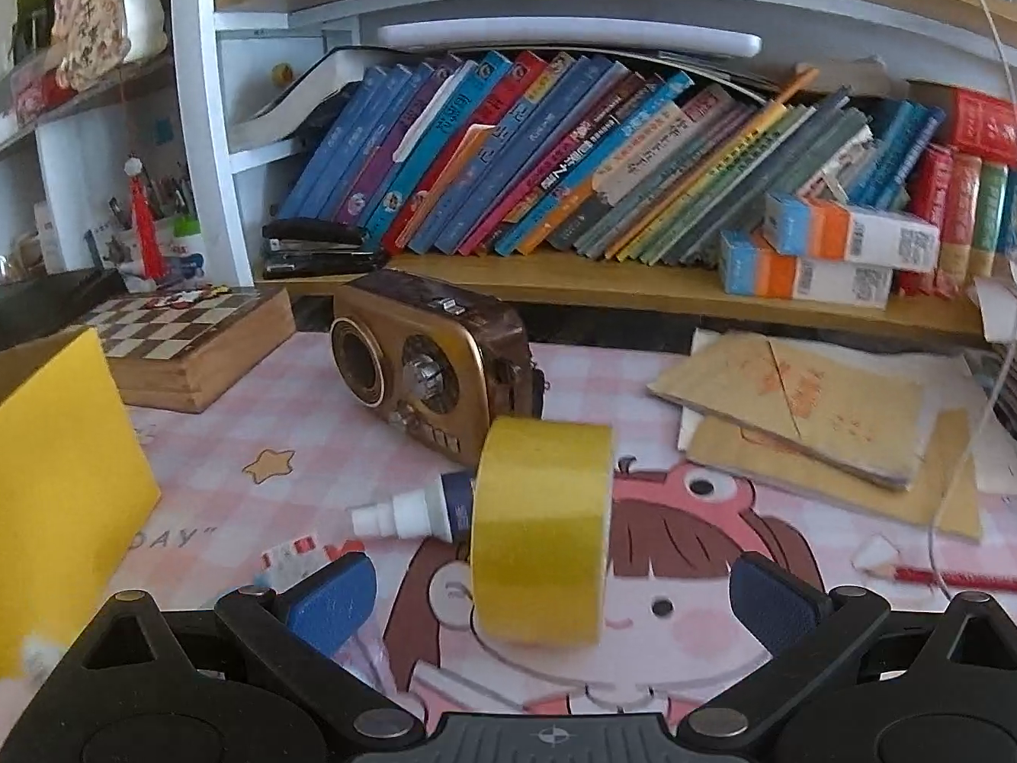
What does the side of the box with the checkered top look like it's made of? Light brown wood
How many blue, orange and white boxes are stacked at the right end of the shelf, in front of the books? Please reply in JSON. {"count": 2}
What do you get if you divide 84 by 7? 12
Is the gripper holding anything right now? No, its jaws are open and don't seem to be gripping anything.
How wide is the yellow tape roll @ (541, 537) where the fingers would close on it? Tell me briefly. Side to side, the width of the yellow tape roll @ (541, 537) is about 0.044 m.
